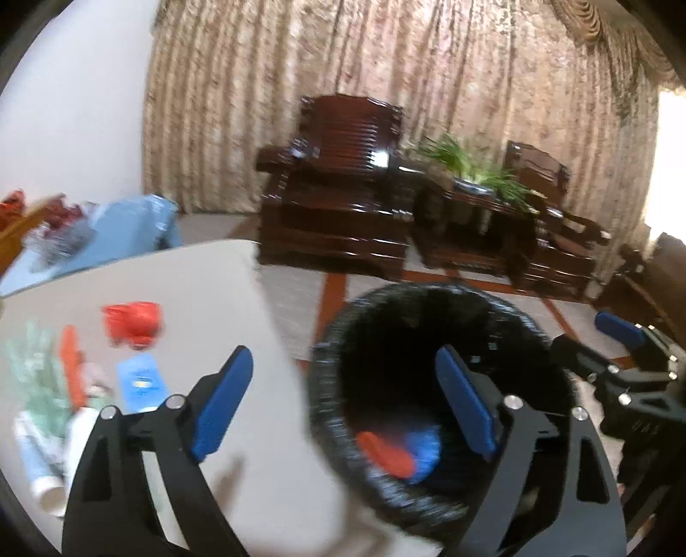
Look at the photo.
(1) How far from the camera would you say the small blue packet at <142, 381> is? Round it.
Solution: Around 8 inches.
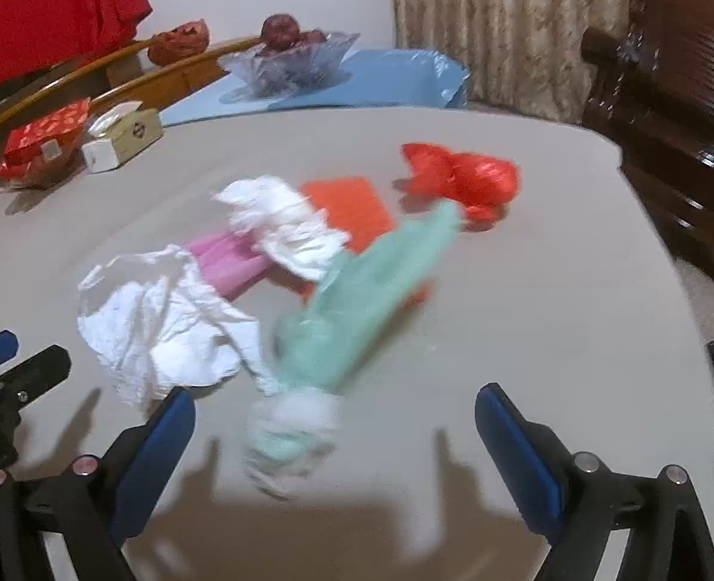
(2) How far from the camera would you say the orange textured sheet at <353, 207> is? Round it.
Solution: Around 10 inches.
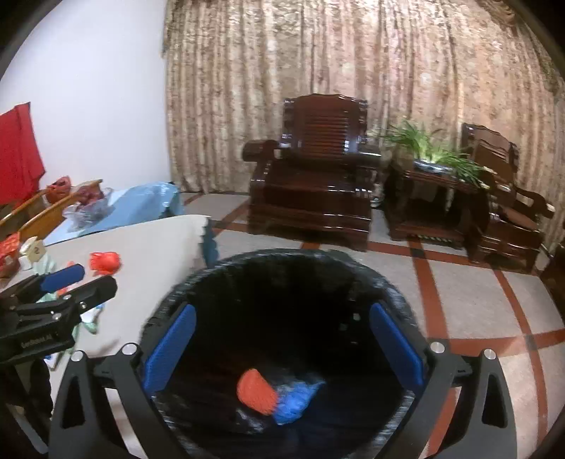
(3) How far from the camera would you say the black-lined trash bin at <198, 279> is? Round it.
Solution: Around 12 inches.
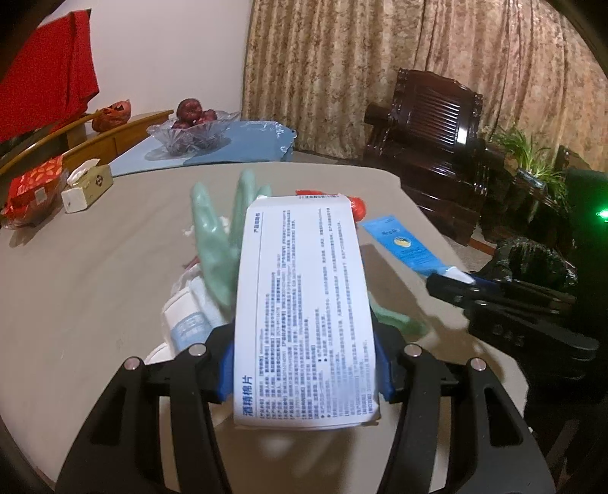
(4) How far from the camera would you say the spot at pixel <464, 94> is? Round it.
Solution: Around 46 inches.
